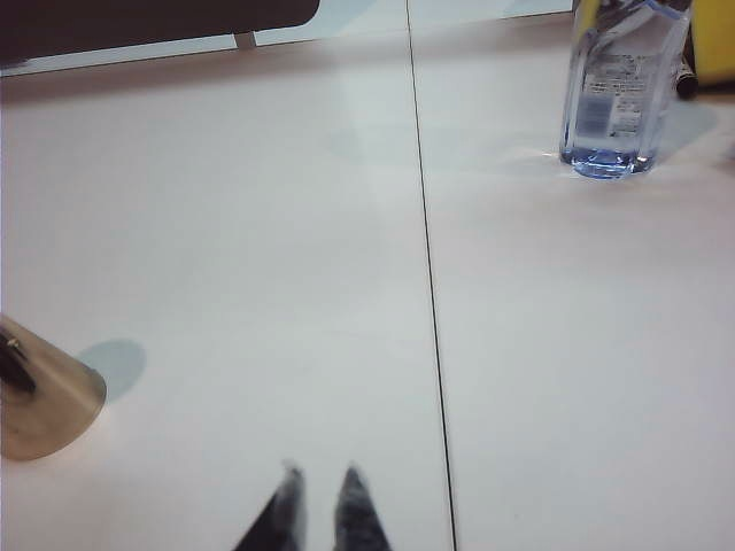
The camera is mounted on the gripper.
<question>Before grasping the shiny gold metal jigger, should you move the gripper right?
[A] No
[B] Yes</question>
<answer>A</answer>
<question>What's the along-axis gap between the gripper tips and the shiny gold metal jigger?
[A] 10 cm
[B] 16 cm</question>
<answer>A</answer>
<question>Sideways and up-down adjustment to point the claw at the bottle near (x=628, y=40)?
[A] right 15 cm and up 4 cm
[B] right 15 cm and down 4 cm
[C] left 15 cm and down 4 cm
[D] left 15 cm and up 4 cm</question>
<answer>A</answer>
